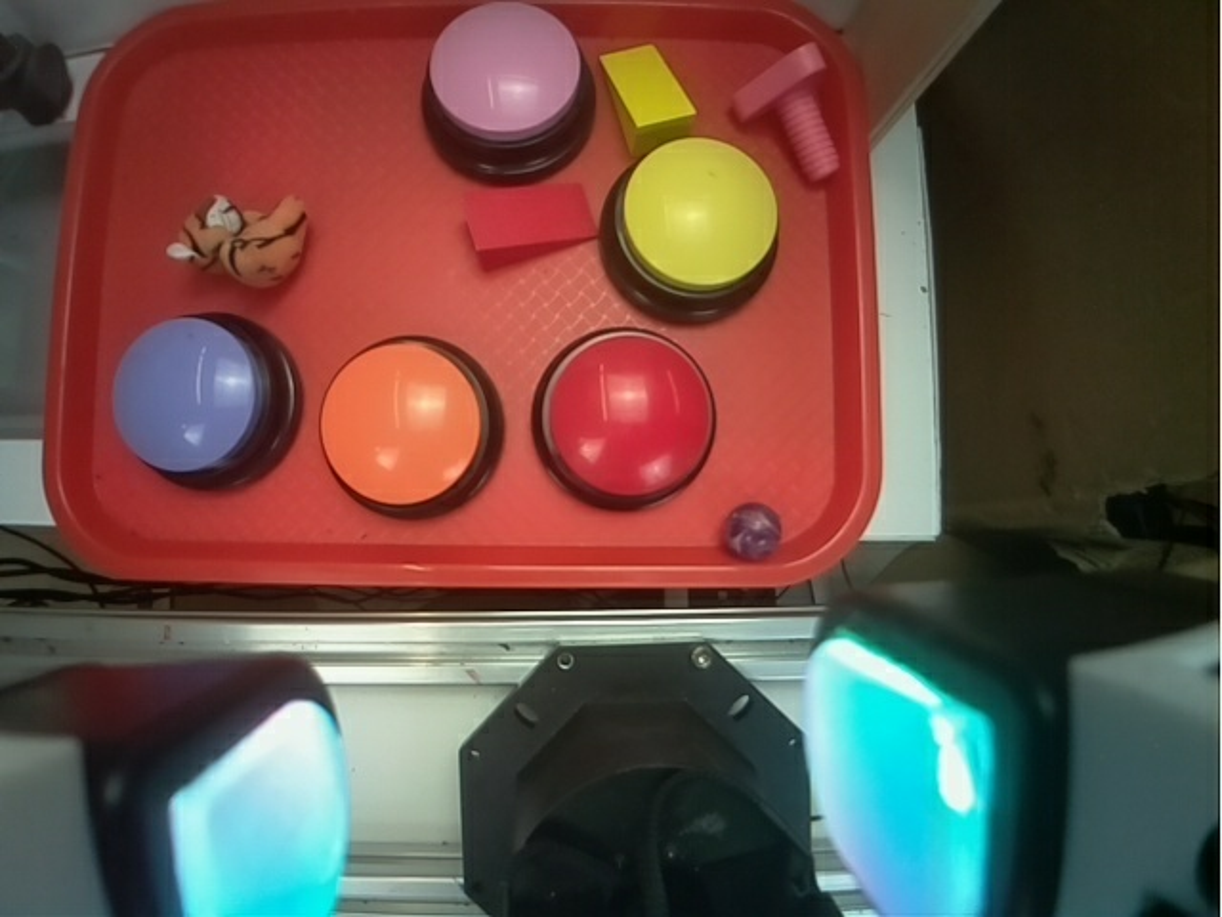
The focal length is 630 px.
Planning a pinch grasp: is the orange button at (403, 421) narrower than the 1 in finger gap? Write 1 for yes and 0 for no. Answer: 0
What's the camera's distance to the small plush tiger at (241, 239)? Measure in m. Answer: 0.276 m
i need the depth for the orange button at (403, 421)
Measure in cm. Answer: 26.8 cm
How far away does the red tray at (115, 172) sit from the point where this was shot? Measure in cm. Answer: 30.2 cm
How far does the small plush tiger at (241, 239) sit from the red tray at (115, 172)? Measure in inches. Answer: 4.0 in
